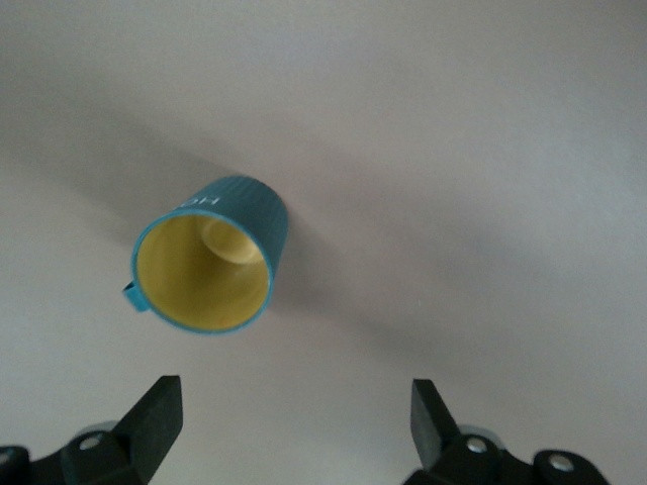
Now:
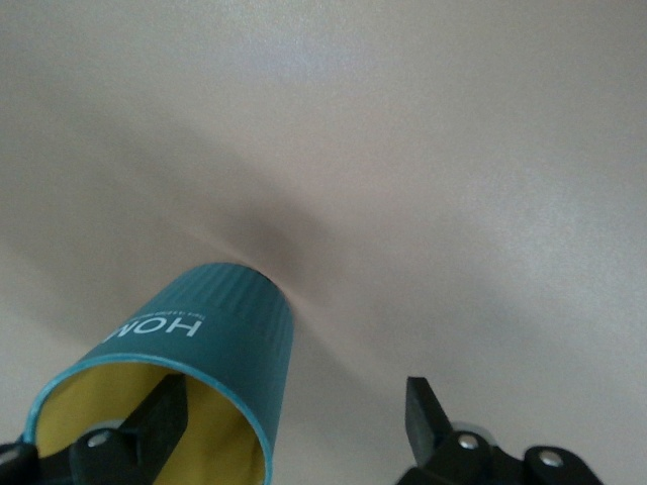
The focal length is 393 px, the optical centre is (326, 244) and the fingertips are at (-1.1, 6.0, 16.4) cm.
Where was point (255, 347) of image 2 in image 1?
[256, 214]
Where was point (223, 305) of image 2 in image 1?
[233, 191]
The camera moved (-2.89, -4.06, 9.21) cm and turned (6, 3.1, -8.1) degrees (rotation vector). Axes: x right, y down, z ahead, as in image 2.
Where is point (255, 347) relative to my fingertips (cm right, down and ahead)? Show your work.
Match in image 1: (256, 214)
Lens distortion: small
With the camera's turn undone = (256, 214) rotated by (-6, -3.1, 8.1) degrees = (236, 244)
Shift in y = 244 - 347 = -103 px
Pixels from centre = 244 - 244 = 0 px
Depth = (focal length × move down - pixels from centre × move ahead) / shift = (393 × (-4.06) - 0 × 9.21) / (-103) = (-1595.58 - 0) / (-103) = -1595.58 / (-103) = 15.5 cm
Right of the camera = (x - centre x) × depth / focal length = (255 - 326) × 15.5 / 393 = -2.8 cm
Down from the camera = (y - centre y) × depth / focal length = (347 - 244) × 15.5 / 393 = 4.1 cm
From the fingertips = (right, down, depth) - fingertips = (-2.8, 4.1, 15.5) - (-1.1, 6.0, 16.4) = (-1.7, -1.9, -0.9) cm
Between the fingers? no
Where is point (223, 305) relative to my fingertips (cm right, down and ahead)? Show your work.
Match in image 1: (233, 191)
Lens distortion: small
With the camera's turn undone = (233, 191) rotated by (-6, -3.1, 8.1) degrees = (217, 218)
Shift in y = 218 - 305 = -87 px
Pixels from centre = 218 - 244 = -26 px
Depth = (focal length × move down - pixels from centre × move ahead) / shift = (393 × (-4.06) - (-26) × 9.21) / (-87) = (-1595.58 - (-239.46)) / (-87) = -1356.12 / (-87) = 15.6 cm
Right of the camera = (x - centre x) × depth / focal length = (223 - 326) × 15.6 / 393 = -4.1 cm
Down from the camera = (y - centre y) × depth / focal length = (305 - 244) × 15.6 / 393 = 2.4 cm
From the fingertips = (right, down, depth) - fingertips = (-4.1, 2.4, 15.6) - (-1.1, 6.0, 16.4) = (-3.0, -3.6, -0.8) cm
Between the fingers? no
